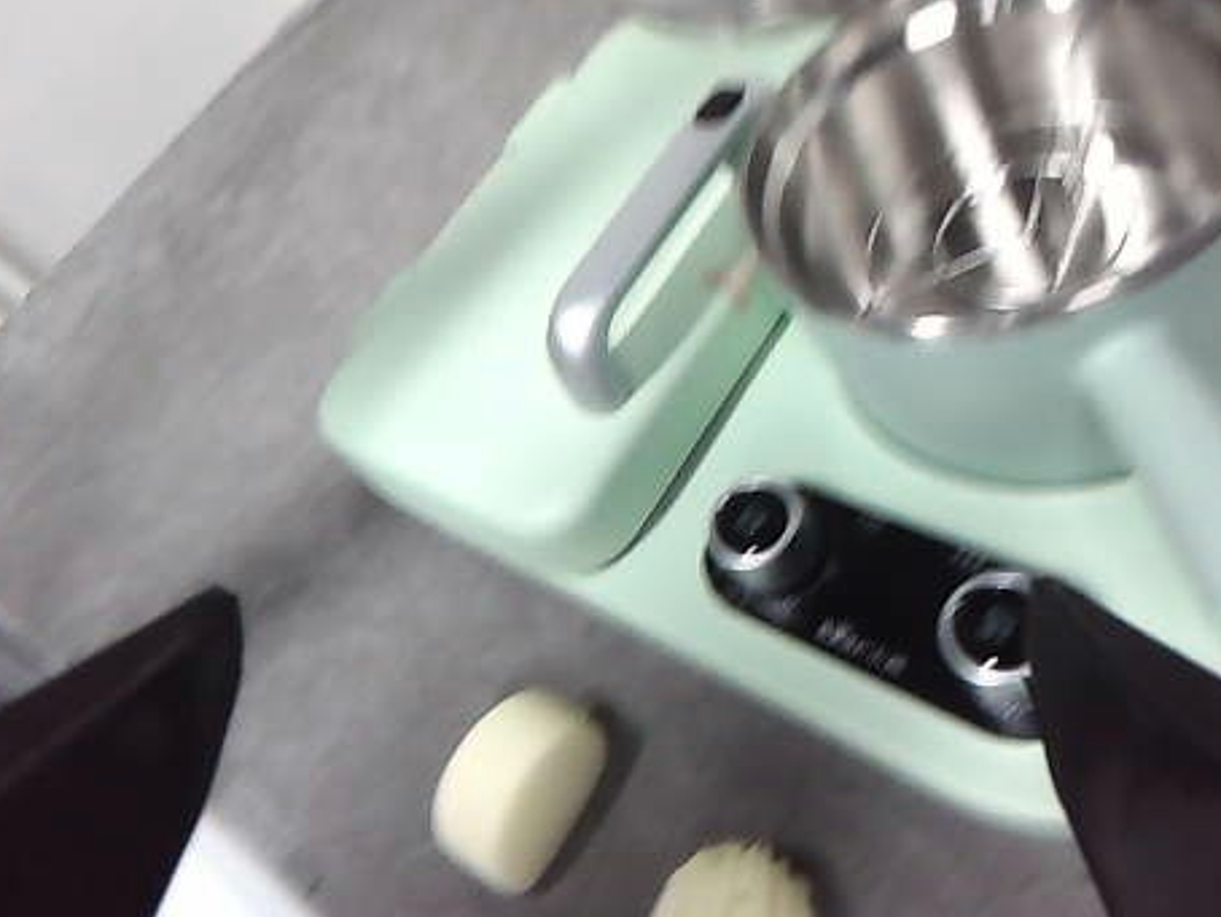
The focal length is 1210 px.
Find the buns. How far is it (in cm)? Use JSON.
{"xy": [520, 783], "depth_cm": 41.0}
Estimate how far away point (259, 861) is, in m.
0.48
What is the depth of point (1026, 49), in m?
0.38
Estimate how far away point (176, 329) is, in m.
0.75
